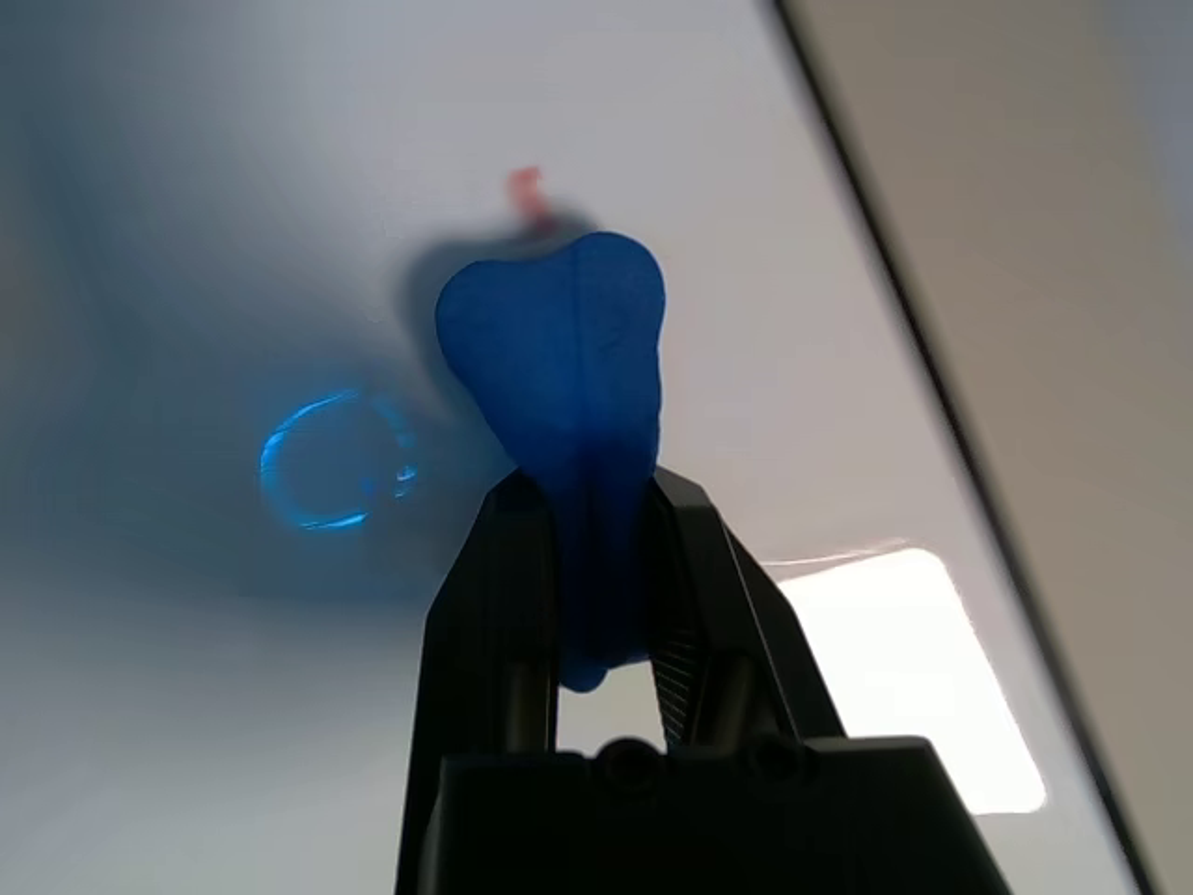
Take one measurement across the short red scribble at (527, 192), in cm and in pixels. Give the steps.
Actual span ≈ 1.3 cm
Endpoints: (521, 168), (537, 231)
Span in pixels = √((537 - 521)² + (231 - 168)²) = 65 px
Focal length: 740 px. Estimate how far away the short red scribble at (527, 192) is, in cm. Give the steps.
Distance = focal length × actual span / span in pixels = 740 × 1.3 / 65 = 14.8 cm
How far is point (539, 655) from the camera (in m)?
0.08
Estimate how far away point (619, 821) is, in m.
0.06
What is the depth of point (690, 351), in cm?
15.7
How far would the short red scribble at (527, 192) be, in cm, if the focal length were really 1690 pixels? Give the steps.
Distance = focal length × actual span / span in pixels = 1690 × 1.3 / 65 = 33.8 cm
